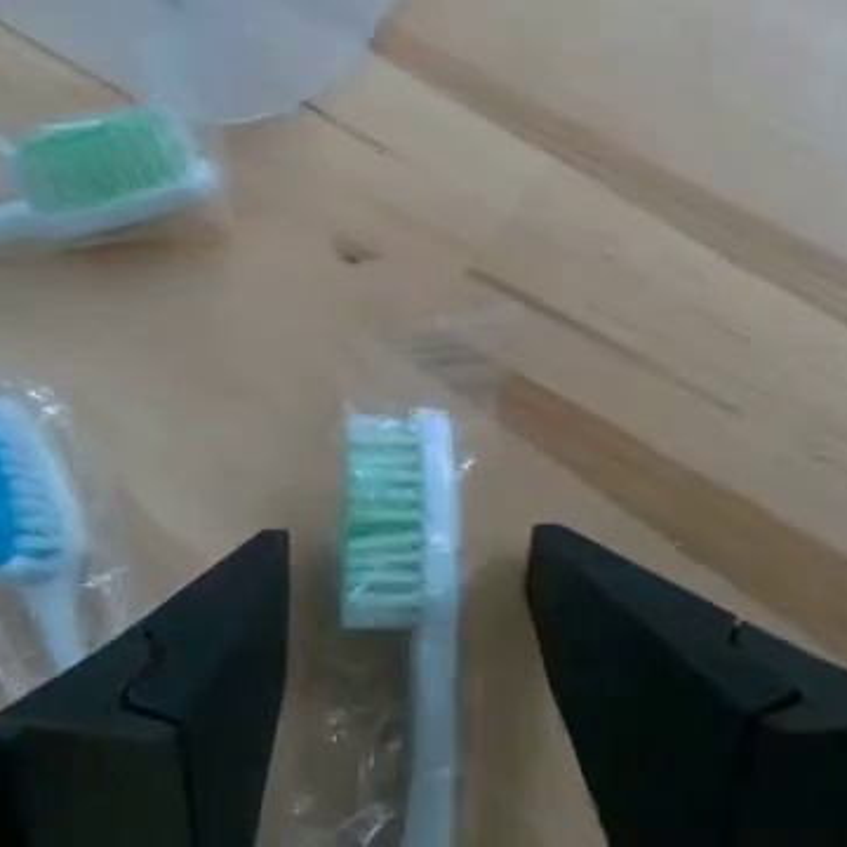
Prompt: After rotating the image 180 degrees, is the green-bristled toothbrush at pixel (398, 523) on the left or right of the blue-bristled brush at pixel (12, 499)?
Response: Left.

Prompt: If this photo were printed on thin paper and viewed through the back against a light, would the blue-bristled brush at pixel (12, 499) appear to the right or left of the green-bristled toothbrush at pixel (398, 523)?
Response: Right.

